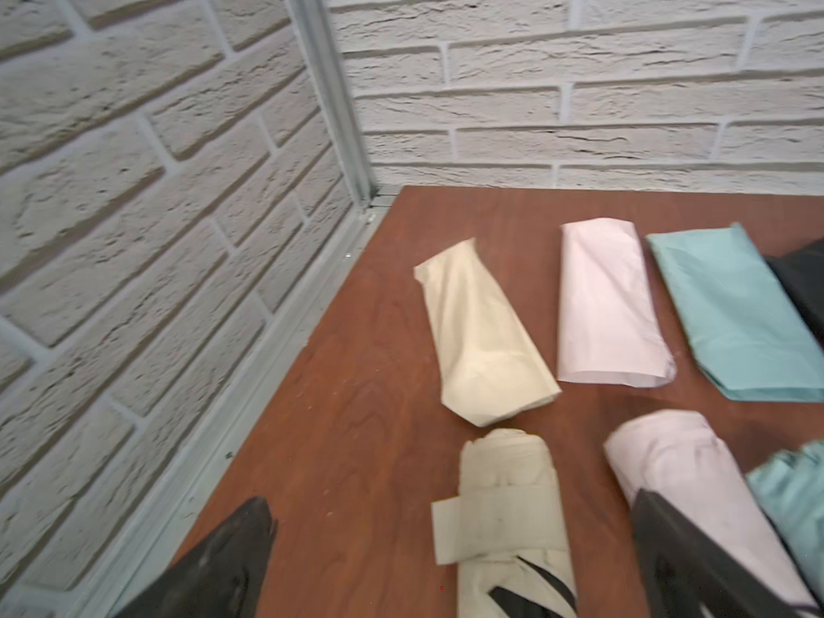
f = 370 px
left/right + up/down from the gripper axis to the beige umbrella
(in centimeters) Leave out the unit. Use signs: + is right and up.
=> (3.0, -10.6)
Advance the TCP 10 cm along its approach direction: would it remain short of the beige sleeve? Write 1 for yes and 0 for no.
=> 1
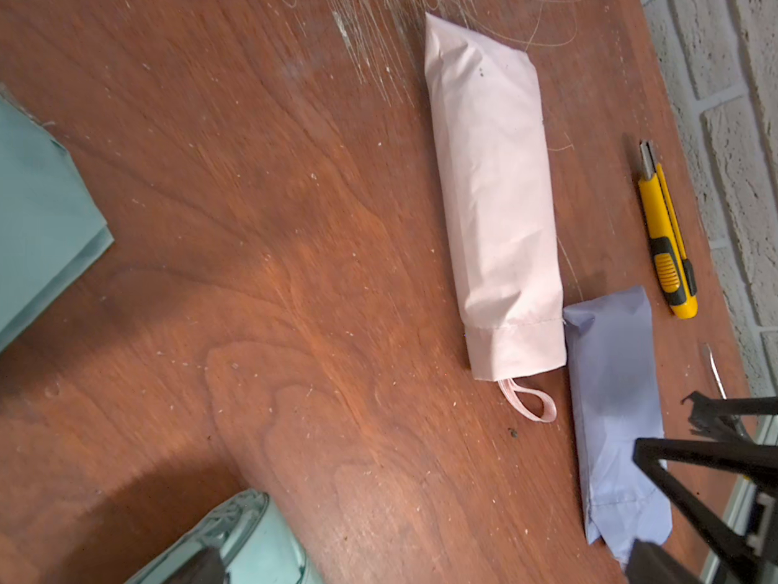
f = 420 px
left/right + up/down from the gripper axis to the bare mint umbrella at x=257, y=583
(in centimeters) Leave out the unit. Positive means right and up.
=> (-5.8, -4.8)
